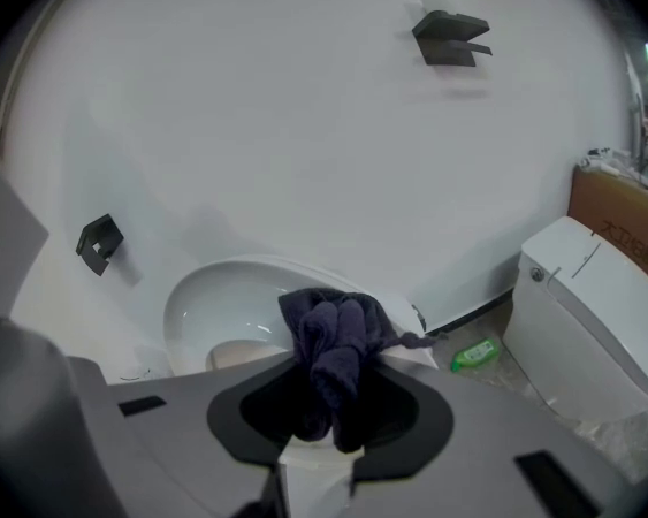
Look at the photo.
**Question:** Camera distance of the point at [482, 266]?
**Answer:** approximately 51.7 cm

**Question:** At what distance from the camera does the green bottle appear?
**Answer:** approximately 54.1 cm

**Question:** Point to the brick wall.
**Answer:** not found

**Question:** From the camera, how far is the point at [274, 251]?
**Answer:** approximately 44.7 cm

